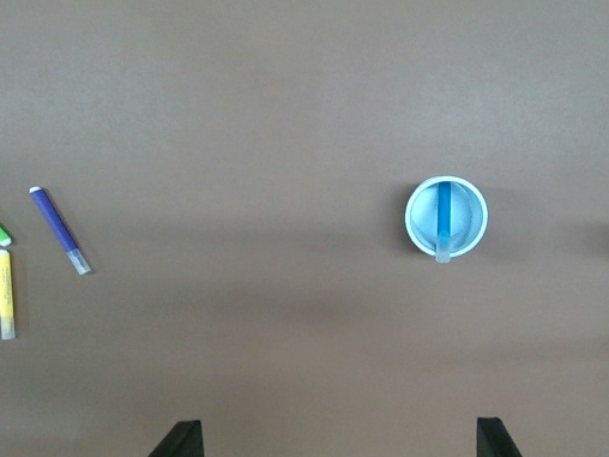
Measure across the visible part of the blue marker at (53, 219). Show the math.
Real span ~ 13.2 cm
Endpoints: (34, 187), (86, 273)
Span in pixels = sqrt((86 - 34)**2 + (273 - 187)**2) = 100 px
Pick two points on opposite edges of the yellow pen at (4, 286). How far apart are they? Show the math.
Real span ~ 13.2 cm
Endpoints: (2, 249), (9, 338)
Span in pixels = sqrt((9 - 2)**2 + (338 - 249)**2) = 89 px
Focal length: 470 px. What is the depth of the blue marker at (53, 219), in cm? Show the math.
Distance from the camera = focal length * real span / span in pixels = 470 * 13.2 / 100 = 62.0 cm
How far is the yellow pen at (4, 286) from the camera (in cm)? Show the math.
Distance from the camera = focal length * real span / span in pixels = 470 * 13.2 / 89 = 69.7 cm
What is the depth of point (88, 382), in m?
0.69
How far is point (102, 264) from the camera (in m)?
0.65
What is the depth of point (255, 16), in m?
0.57
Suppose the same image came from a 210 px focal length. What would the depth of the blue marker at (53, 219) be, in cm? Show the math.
Distance from the camera = focal length * real span / span in pixels = 210 * 13.2 / 100 = 27.7 cm
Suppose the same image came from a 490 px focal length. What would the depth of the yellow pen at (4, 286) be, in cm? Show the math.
Distance from the camera = focal length * real span / span in pixels = 490 * 13.2 / 89 = 72.7 cm
